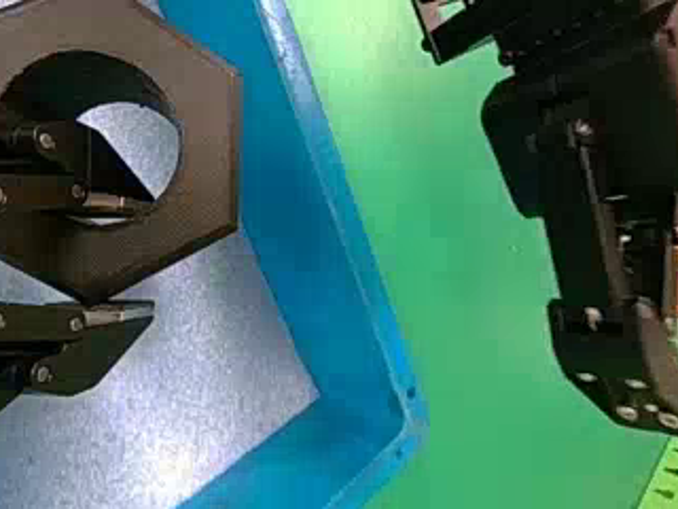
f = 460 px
From where the picture was taken, the surface at 359,442 is about 275 millimetres away.
From where the picture was taken, the bin floor at 206,340 is about 286 millimetres away.
The vector from the surface at 304,437 to the bin floor at 206,340 has a length of 89 millimetres.
The distance from the surface at 543,206 to the surface at 261,376 is 228 millimetres.
From the viewpoint of this photo, the surface at 304,437 is 295 millimetres away.
The difference in camera distance, the surface at 261,376 minus the surface at 543,206, is 174 millimetres.
